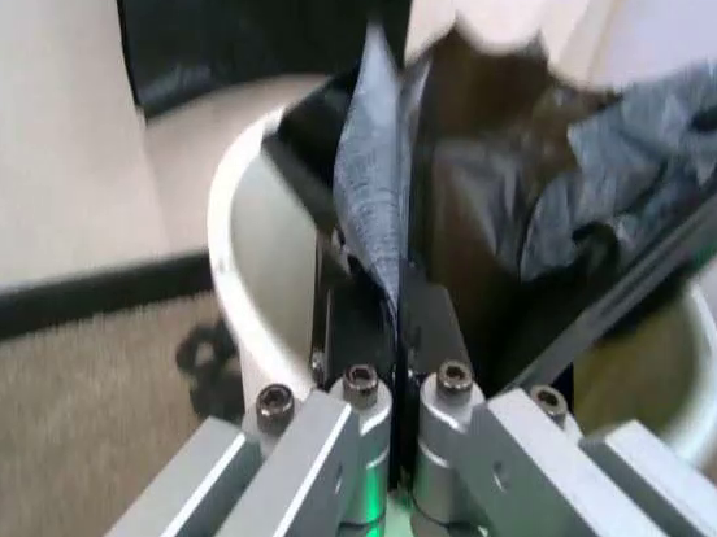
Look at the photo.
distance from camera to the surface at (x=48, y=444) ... 15in
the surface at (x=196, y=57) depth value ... 14in
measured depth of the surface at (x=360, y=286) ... 5in
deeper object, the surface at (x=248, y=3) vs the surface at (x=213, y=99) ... The surface at (x=213, y=99)
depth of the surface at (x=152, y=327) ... 20in
